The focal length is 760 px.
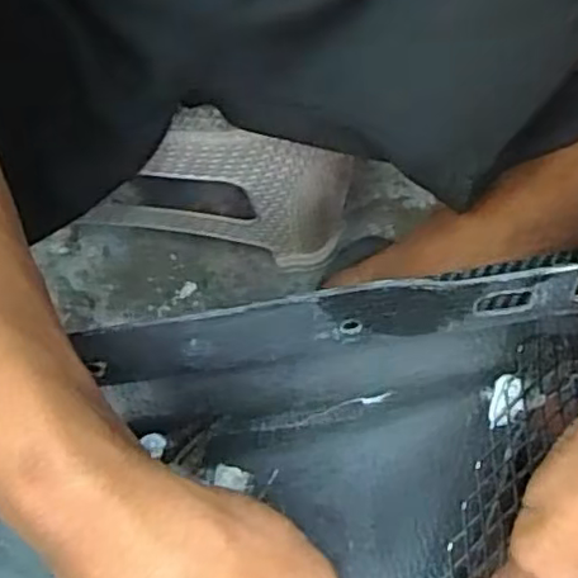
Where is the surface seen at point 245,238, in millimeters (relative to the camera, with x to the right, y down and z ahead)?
(-34, -39, 601)

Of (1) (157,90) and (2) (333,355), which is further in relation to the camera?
(1) (157,90)

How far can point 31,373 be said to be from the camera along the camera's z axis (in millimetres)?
219

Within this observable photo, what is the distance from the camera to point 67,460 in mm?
211

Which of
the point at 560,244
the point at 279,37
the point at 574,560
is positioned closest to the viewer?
the point at 574,560

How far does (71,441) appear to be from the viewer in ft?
0.701

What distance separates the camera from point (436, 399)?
310mm

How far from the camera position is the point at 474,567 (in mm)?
289

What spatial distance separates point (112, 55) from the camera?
1.239 feet

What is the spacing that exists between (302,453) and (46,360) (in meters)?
0.117

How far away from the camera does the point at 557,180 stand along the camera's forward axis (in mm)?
418

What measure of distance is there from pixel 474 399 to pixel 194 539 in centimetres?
14.2

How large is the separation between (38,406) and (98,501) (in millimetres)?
32

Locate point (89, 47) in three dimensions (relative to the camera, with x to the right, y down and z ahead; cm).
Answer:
(-9.7, -11.7, 37.6)

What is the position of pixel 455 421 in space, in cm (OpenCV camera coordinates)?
(6.9, 5.5, 30.8)

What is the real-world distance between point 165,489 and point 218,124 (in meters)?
0.302

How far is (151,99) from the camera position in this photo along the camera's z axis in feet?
1.356

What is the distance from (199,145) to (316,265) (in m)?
0.185

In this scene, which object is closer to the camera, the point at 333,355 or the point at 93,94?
the point at 333,355

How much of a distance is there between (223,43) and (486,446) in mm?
223

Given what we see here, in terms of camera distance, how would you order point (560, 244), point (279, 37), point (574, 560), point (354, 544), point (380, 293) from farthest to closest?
point (560, 244)
point (279, 37)
point (354, 544)
point (380, 293)
point (574, 560)

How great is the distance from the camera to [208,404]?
1.086 ft
